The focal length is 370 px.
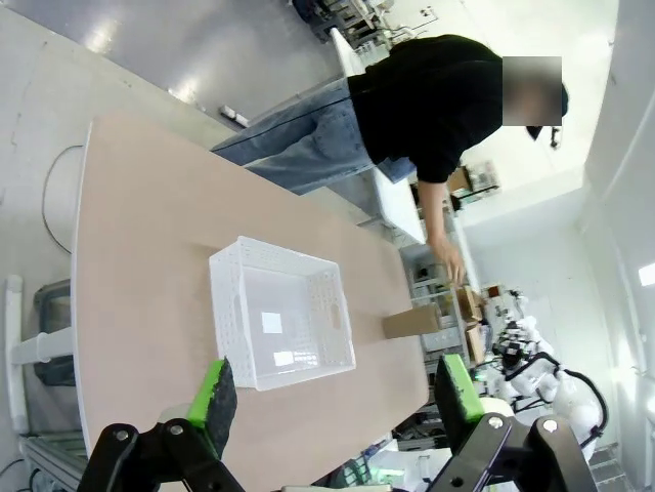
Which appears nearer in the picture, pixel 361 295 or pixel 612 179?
pixel 361 295

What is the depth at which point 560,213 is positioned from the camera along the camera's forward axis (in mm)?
4047

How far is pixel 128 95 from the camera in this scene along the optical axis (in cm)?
144.3

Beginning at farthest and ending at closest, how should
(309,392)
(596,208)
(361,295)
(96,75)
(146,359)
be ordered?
(596,208) → (96,75) → (361,295) → (309,392) → (146,359)

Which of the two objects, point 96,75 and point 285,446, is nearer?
point 285,446

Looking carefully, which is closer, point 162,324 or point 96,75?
point 162,324

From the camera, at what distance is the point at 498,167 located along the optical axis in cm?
404.6

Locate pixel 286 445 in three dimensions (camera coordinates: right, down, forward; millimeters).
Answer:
(-67, 317, 547)

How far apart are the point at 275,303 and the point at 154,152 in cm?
32.9

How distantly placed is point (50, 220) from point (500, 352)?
1.66m

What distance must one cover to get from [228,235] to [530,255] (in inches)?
182.86

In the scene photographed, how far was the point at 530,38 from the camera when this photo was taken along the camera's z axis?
296.1cm

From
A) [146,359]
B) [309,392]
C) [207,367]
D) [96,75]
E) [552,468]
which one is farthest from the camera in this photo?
[96,75]

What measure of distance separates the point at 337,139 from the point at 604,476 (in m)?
5.03

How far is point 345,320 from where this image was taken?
706mm

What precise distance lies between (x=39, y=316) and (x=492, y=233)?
15.175 feet

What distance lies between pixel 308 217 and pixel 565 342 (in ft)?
14.77

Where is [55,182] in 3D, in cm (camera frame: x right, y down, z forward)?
(-96.5, -24.2, 105.5)

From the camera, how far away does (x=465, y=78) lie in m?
0.89

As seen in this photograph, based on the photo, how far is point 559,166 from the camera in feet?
12.46

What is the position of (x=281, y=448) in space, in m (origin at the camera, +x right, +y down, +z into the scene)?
(-0.073, 0.317, 0.537)

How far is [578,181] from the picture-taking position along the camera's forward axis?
3698 mm

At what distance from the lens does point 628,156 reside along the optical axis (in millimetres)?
2637
